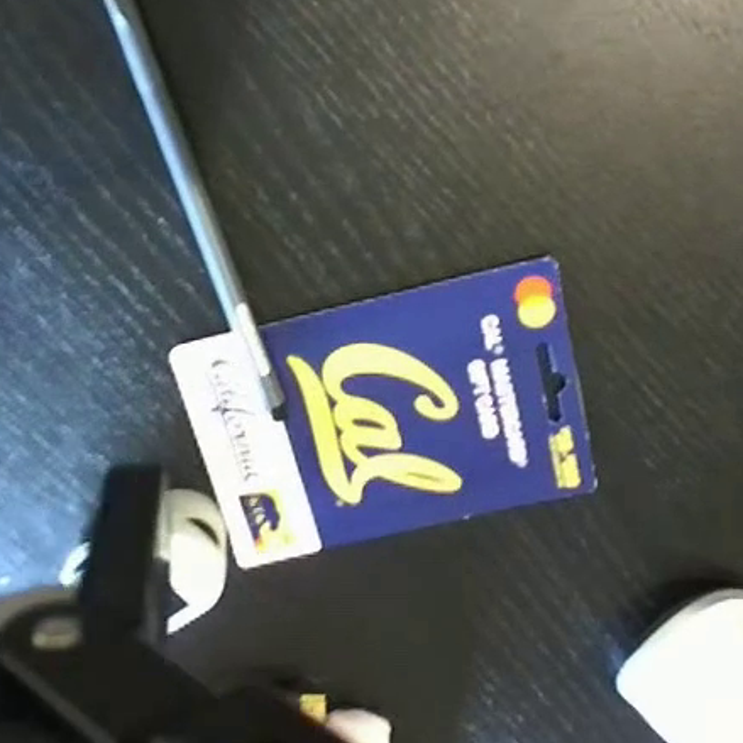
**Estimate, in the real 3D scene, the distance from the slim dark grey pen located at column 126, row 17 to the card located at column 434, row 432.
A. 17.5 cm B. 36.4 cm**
A

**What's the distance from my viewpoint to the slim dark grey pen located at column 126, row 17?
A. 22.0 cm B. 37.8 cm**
B

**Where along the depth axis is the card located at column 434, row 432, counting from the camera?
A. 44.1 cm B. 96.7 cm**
A

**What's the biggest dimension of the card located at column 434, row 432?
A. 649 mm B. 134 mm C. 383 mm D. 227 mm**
B

